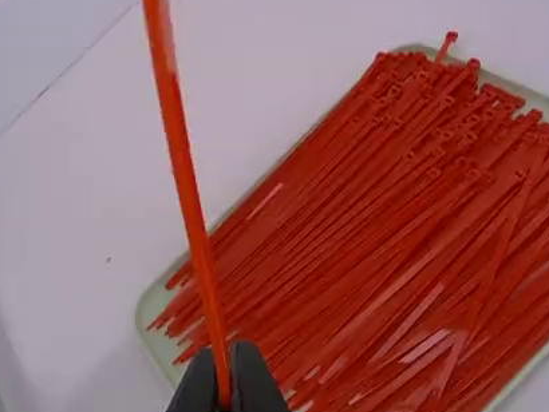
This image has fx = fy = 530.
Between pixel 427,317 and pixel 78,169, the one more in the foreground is pixel 427,317.
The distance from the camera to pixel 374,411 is 36.8 centimetres.
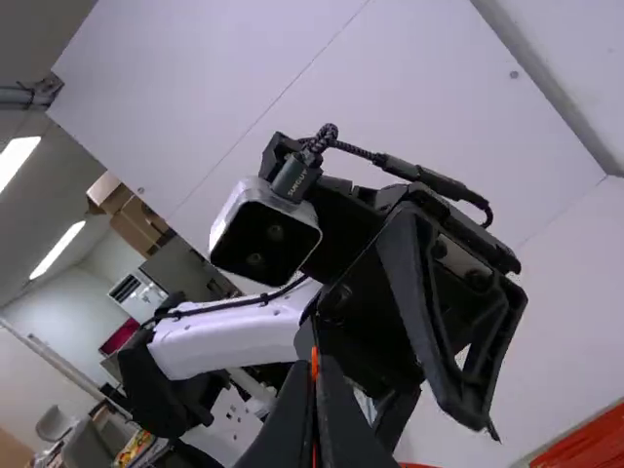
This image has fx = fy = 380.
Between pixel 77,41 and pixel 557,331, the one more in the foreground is pixel 557,331.
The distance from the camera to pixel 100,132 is 82.0 centimetres.
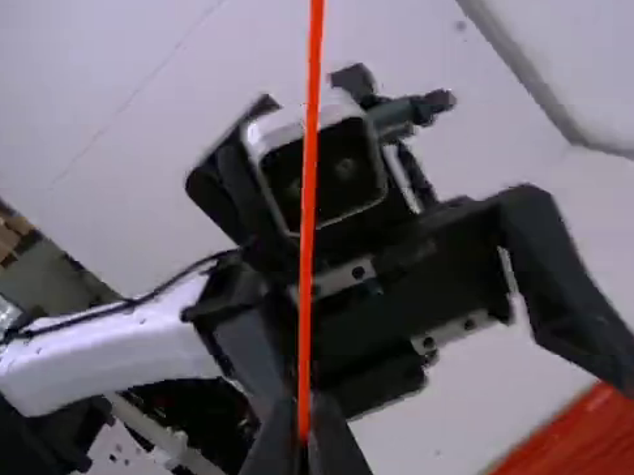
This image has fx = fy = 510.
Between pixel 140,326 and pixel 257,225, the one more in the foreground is pixel 257,225.
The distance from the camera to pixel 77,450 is 41.3 centimetres.
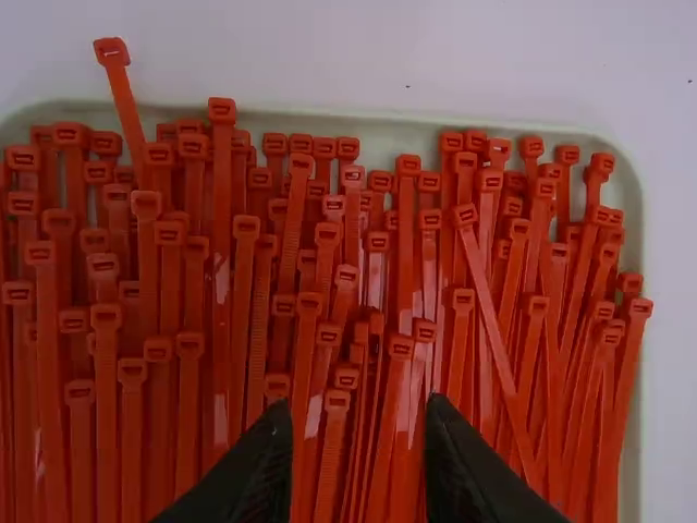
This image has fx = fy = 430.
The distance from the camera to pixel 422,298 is 17.2 centimetres.
